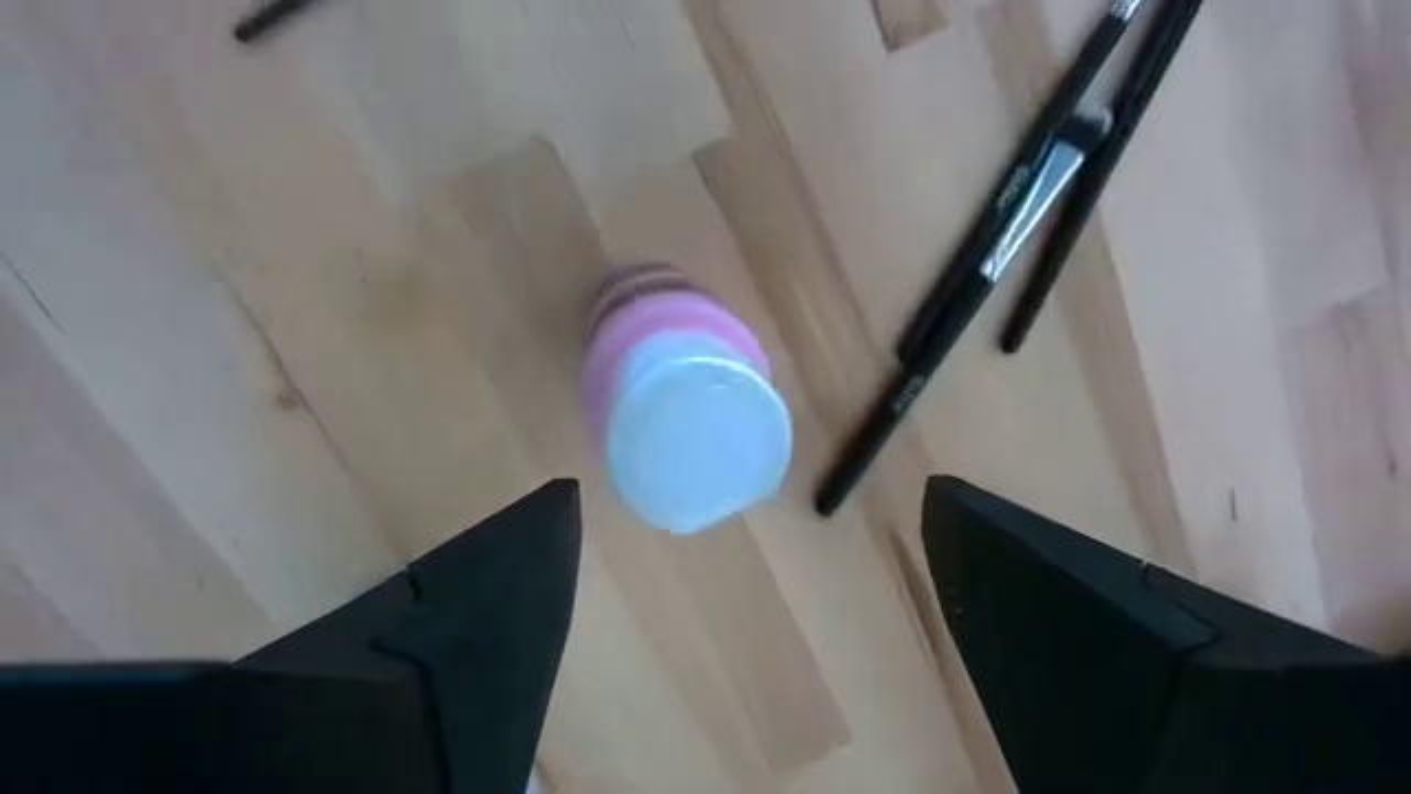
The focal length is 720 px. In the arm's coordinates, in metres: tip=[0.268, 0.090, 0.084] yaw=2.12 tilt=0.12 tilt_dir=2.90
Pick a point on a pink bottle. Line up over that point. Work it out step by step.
Pink bottle: pixel (686, 424)
Going straight down, the gripper lands at: (711, 365)
Error right in the picture ≈ -0.013 m
Error up in the picture ≈ 0.016 m (measured parallel to the ground, though from here the point appears below the landing spot)
Picture right, in the arm's axes = (cos(yaw), sin(yaw)) = (cos(2.12), sin(2.12)) = (-0.522, 0.853)
Picture up, in the arm's axes = (-sin(yaw), cos(yaw)) = (-0.853, -0.522)
Move = error right × picture right + error up × picture up = -0.013 × (-0.522, 0.853) + 0.016 × (-0.853, -0.522) = (-0.007, -0.019) m
Goal = tip + move = (0.268, 0.090) + (-0.007, -0.019) = (0.261, 0.071) m
Distance to move = √((-0.007)² + (-0.019)²) = 0.02025 m
Lined up already (within 0.02 m)? 0.02025 ≥ 0.02, so no
